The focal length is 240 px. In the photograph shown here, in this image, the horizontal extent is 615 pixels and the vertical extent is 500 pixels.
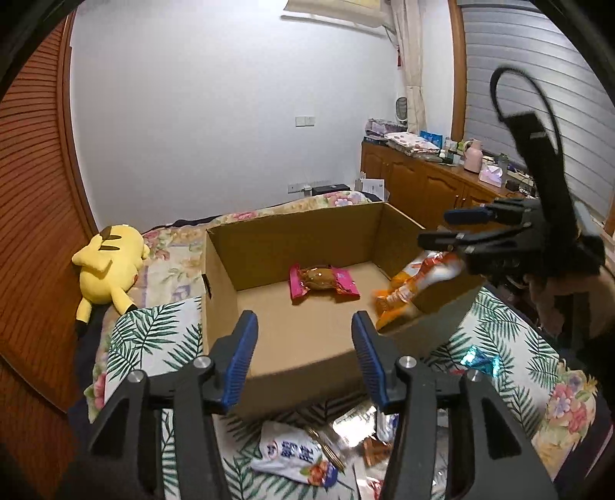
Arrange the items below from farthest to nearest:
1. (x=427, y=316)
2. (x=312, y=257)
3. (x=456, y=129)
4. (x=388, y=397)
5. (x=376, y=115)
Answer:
(x=376, y=115)
(x=456, y=129)
(x=312, y=257)
(x=427, y=316)
(x=388, y=397)

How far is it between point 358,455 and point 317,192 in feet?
6.827

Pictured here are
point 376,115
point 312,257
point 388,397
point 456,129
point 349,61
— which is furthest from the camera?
point 376,115

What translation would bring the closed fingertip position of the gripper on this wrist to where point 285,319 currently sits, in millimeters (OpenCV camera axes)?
(-30, 61, 212)

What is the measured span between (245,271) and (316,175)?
1911 mm

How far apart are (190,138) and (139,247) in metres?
1.109

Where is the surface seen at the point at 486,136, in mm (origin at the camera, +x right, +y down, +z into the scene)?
(1390, -913, 1235)

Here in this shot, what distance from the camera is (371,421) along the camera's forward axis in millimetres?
195

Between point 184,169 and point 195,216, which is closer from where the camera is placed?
point 184,169

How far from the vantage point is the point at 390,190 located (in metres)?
1.897

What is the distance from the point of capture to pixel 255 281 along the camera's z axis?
0.392 meters

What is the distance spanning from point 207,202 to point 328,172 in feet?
3.722

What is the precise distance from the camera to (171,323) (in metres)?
0.325

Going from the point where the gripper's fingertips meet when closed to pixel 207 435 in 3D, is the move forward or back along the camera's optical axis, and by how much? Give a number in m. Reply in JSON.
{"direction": "back", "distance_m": 0.084}

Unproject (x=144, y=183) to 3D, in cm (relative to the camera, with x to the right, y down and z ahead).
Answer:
(-128.8, -57.9, 151.3)

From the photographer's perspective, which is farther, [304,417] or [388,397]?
[304,417]

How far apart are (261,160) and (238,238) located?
170.2 centimetres

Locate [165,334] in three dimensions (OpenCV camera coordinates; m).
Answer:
(-0.218, 0.123, 0.307)

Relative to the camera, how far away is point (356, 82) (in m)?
1.693

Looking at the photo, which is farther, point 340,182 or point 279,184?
point 340,182

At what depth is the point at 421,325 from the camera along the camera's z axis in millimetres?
193

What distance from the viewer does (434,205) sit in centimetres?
148.4

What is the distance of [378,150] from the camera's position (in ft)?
6.206

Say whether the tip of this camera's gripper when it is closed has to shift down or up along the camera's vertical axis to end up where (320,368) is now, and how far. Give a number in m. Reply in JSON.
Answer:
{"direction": "down", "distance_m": 0.052}

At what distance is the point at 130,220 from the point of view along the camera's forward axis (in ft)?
5.263

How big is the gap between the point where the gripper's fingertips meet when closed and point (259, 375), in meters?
0.059

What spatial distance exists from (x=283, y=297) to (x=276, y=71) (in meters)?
1.858
